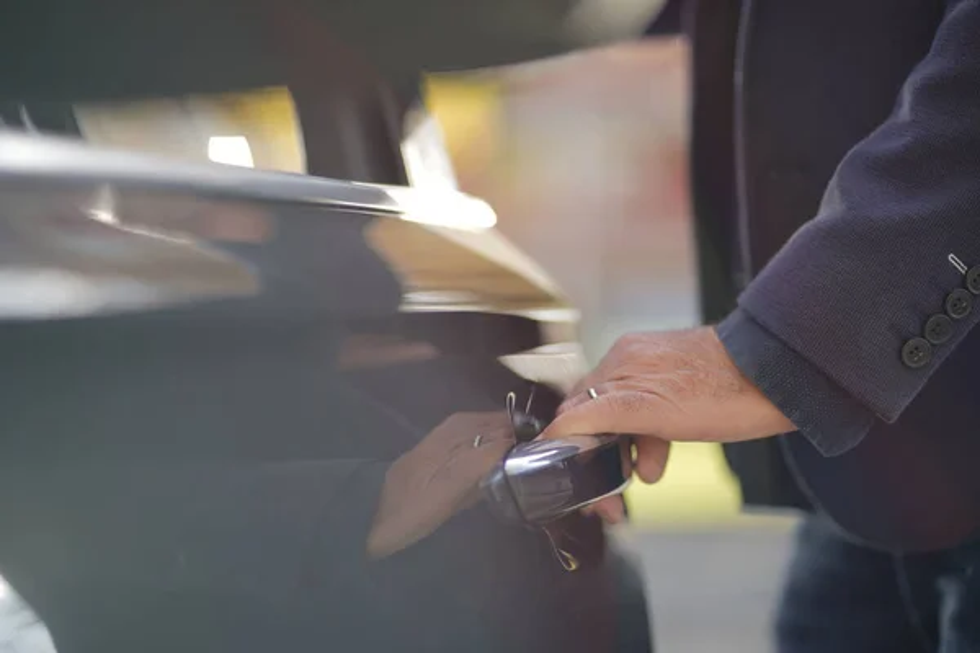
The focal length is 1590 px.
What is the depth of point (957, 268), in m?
0.97
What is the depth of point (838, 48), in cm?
117.2
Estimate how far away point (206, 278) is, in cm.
82.1
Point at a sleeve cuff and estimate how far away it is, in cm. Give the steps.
Pixel: (796, 386)
Edges: (724, 320), (859, 441)
Span in the image = √((859 - 724)² + (441 - 320)²) = 181 px
Real span ≈ 11.0 cm
Depth = focal length × real span / span in the image = 1590 × 11.0 / 181 = 96.6 cm
